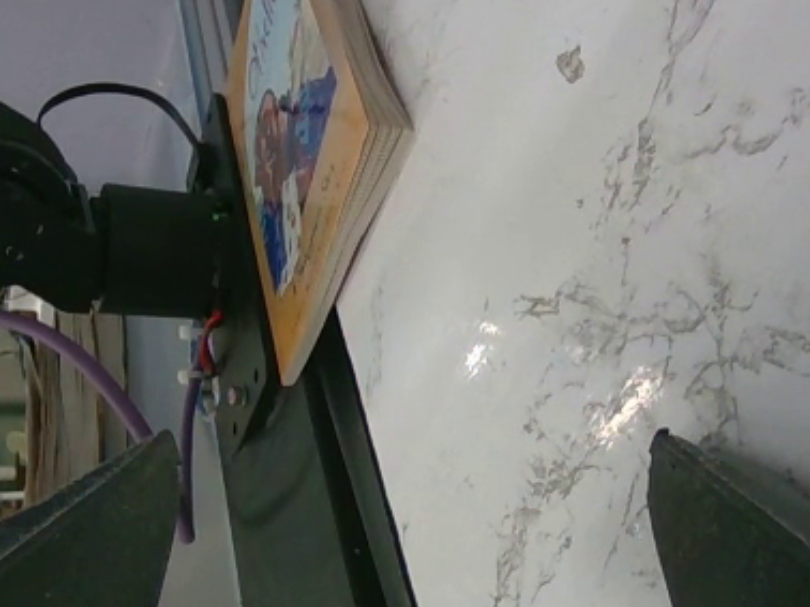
**How far should you strafe to line up with the orange-brown book? I need it in inches.**
left: 1.4

**How far forward of the tool tip is the orange-brown book, along the tool axis? I need it in inches. Number only.**
7.1

